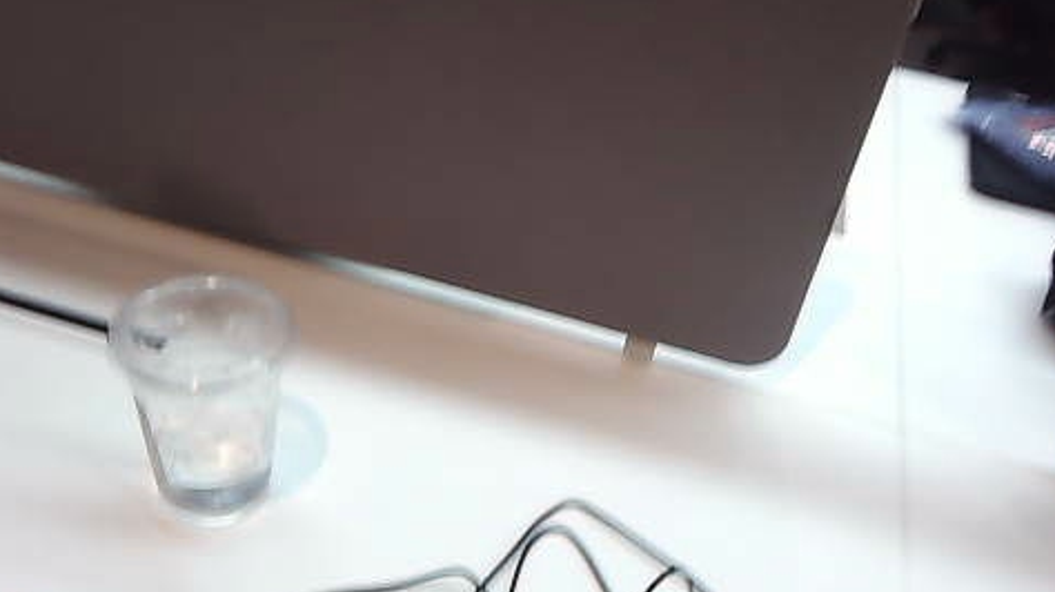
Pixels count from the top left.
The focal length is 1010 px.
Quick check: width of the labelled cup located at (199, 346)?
Approximately 0.078 metres.
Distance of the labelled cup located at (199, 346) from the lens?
Roughly 0.544 metres.
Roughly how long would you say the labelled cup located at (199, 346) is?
Maybe 0.138 metres.
